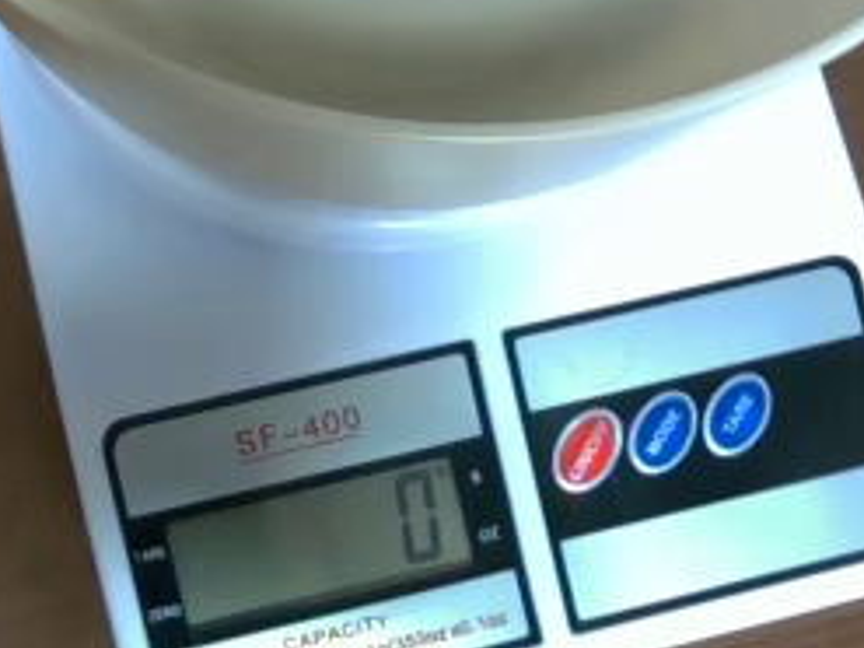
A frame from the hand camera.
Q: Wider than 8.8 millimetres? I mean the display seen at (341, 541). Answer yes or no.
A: Yes.
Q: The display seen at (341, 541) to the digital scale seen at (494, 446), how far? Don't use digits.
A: Thirty-two millimetres.
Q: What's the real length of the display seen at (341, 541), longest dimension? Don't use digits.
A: Fifty millimetres.
